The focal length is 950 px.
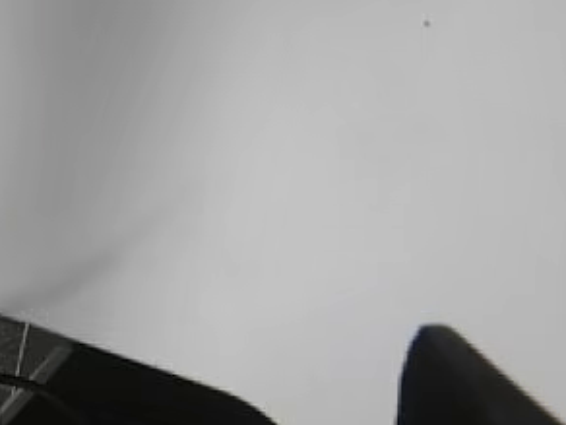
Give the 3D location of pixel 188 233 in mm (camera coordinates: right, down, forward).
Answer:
(-28, 6, 282)

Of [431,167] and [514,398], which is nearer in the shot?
[514,398]

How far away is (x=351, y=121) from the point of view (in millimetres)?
265

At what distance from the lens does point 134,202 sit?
28.7 cm

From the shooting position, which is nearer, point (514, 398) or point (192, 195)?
point (514, 398)

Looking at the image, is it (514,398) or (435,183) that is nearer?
(514,398)

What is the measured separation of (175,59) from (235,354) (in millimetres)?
89

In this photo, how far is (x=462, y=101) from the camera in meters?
0.256

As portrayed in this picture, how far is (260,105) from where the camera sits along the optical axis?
0.897 feet

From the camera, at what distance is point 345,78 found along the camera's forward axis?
0.871 ft

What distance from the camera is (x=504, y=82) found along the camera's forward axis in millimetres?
252

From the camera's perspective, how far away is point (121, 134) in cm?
28.8

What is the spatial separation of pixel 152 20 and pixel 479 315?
127 millimetres

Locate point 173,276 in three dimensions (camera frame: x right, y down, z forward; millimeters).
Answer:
(-33, 19, 284)

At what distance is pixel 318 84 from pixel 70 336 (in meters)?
0.111

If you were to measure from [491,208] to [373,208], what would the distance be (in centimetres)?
3.1

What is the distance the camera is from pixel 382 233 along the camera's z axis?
10.38 inches

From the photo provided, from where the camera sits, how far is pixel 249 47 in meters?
0.274

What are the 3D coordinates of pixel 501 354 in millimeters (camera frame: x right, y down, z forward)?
(57, 37, 255)

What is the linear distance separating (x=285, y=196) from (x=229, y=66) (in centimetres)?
4.2

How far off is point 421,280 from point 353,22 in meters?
0.073
